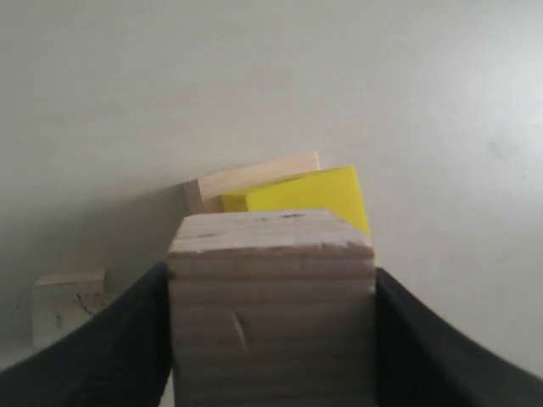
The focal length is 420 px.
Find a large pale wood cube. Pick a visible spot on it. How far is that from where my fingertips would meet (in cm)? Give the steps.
Where the fingertips would meet: at (275, 295), depth ≈ 12.0 cm
Large pale wood cube: at (272, 288), depth ≈ 9.9 cm
Forward = object depth - fingertip depth = 9.9 - 12.0 = -2.1 cm
Right of the fingertips ≈ -0.1 cm
Down from the fingertips ≈ -0.7 cm
Total distance = sqrt(forward^2 + right^2 + down^2) = sqrt((-2.1)^2 + (-0.1)^2 + (-0.7)^2) = 2.2 cm
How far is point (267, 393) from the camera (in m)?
0.102
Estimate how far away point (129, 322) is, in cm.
8.3
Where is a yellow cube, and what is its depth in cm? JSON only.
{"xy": [333, 190], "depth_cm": 20.8}
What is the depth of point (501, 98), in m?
0.429
